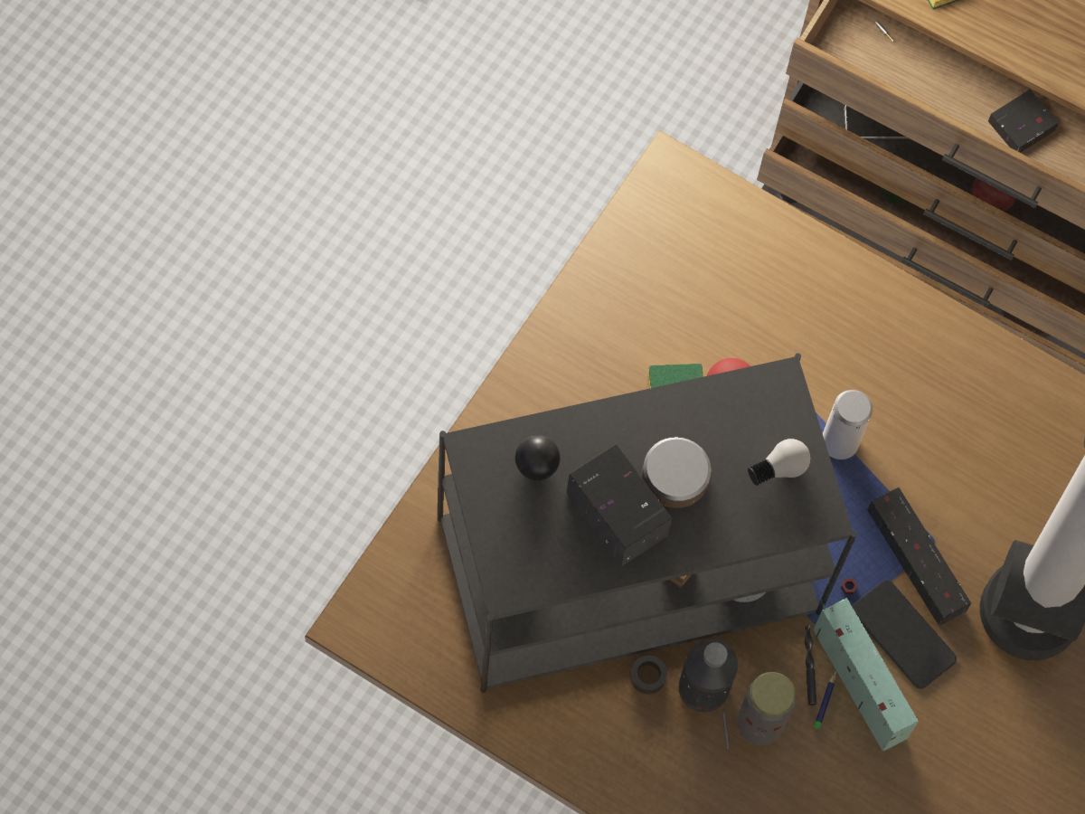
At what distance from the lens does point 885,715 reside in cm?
356.6

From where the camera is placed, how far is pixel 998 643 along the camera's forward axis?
3.690 meters

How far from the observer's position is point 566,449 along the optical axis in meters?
3.442

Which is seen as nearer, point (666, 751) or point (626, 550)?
point (626, 550)

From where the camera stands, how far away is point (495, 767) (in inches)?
179.19

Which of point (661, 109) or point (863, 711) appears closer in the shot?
point (863, 711)

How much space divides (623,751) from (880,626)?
1.290 ft

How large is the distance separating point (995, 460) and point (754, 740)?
0.545 m

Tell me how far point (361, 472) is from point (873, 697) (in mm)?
1413

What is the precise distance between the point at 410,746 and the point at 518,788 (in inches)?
7.67

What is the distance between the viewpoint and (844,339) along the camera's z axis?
12.688 feet

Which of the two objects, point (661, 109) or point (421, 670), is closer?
point (421, 670)

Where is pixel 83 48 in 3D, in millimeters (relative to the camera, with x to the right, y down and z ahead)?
(-849, -664, 5032)

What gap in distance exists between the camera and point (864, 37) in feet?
14.845

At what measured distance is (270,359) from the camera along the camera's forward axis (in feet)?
15.791

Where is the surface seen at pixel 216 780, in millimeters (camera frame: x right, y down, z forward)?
(-542, 622, 4521)

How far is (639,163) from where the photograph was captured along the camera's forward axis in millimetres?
3959
